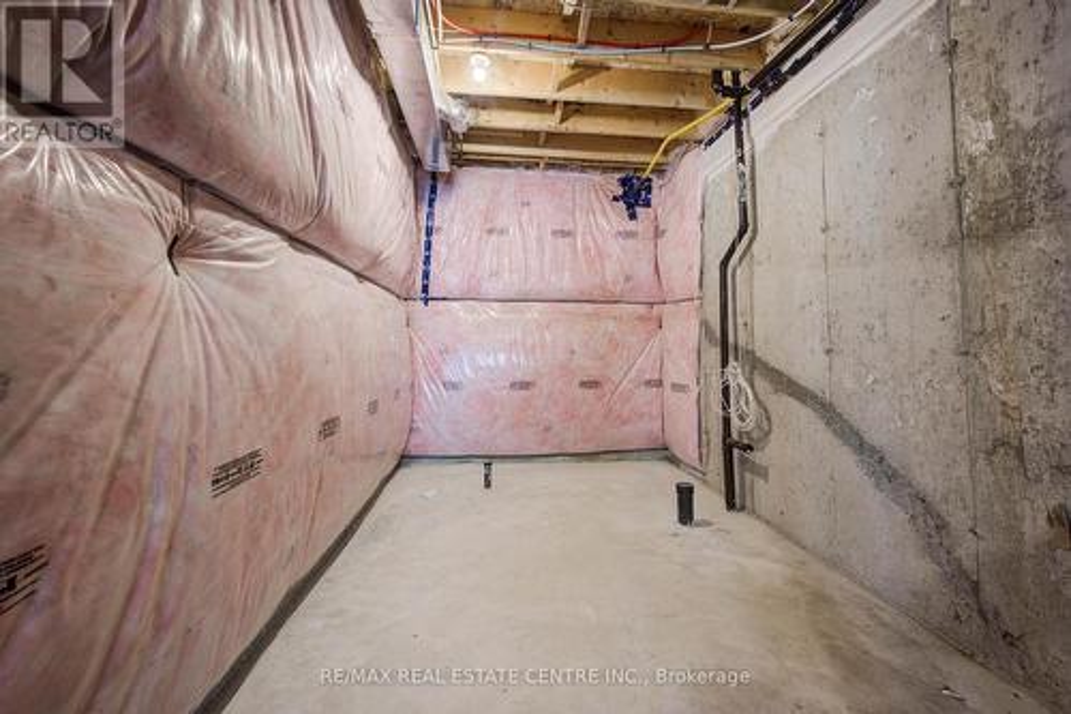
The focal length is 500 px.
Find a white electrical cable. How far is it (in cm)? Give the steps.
Position in the image: (740, 399)
Edges: (729, 363), (748, 429)
Size in pixels = √((748 − 729)² + (429 − 363)²) = 69 px
Real size ≈ 36.1 cm
Distance from the camera = focal length × real size / size in pixels = 500 × 36.1 / 69 = 261.6 cm
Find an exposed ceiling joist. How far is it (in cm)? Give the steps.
Position in the image: (628, 63)
Edges: (440, 50), (761, 63)
Size in pixels = √((761 − 440)² + (63 − 50)²) = 321 px
Real size ≈ 165.1 cm
Distance from the camera = focal length × real size / size in pixels = 500 × 165.1 / 321 = 257.2 cm
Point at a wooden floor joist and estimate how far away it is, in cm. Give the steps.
Position in the image: (581, 91)
Edges: (442, 76), (712, 95)
Size in pixels = √((712 − 442)² + (95 − 76)²) = 271 px
Real size ≈ 155.5 cm
Distance from the camera = focal length × real size / size in pixels = 500 × 155.5 / 271 = 286.9 cm
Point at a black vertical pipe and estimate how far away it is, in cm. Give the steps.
Position in the image: (722, 307)
Edges: (727, 509), (735, 71)
Size in pixels = √((735 − 727)² + (509 − 71)²) = 438 px
Real size ≈ 233.2 cm
Distance from the camera = focal length × real size / size in pixels = 500 × 233.2 / 438 = 266.2 cm
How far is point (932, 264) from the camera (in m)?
1.69
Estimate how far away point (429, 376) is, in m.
3.60
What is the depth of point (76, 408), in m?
1.04
